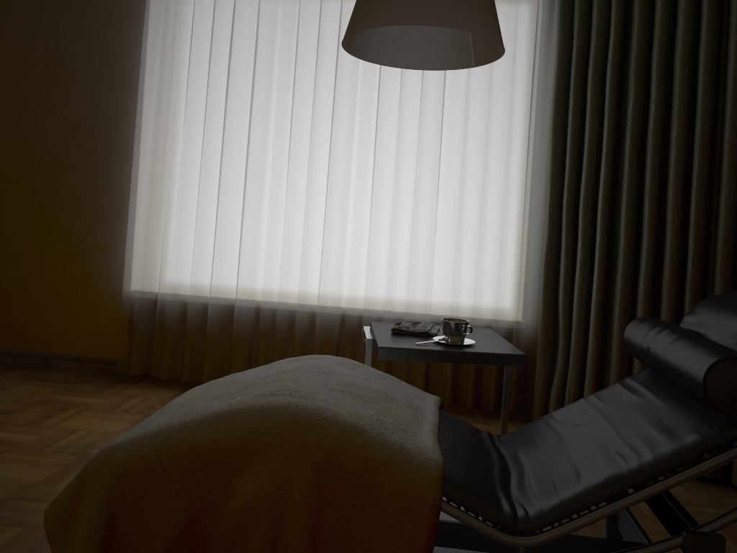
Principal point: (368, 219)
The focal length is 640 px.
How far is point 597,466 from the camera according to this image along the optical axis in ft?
4.65

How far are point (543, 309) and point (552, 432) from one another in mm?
1340

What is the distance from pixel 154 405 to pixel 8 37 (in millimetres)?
2188

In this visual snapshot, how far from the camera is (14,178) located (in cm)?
351

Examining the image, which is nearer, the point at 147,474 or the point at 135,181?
the point at 147,474

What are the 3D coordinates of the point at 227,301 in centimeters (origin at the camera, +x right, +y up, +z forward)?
(-73, -43, 331)

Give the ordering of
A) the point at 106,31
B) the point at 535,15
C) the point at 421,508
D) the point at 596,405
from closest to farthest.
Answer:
the point at 421,508 < the point at 596,405 < the point at 535,15 < the point at 106,31

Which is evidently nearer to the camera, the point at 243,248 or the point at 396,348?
the point at 396,348

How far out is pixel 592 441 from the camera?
1558mm

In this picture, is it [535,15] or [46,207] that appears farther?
[46,207]

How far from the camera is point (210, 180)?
331 centimetres

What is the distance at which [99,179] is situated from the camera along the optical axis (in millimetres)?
3459

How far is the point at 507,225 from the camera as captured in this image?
313cm

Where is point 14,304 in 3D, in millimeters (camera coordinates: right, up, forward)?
(-1954, -468, 3504)

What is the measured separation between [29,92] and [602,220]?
3.07m

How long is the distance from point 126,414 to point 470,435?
68.8 inches

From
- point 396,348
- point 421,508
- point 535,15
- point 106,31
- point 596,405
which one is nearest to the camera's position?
point 421,508

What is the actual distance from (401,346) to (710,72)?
163 centimetres

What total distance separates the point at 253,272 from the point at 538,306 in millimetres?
1442

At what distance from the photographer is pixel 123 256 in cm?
344

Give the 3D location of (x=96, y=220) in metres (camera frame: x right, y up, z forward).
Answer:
(-1.48, -0.01, 3.46)

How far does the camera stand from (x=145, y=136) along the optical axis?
11.0 feet

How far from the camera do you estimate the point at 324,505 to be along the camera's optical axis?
1355mm
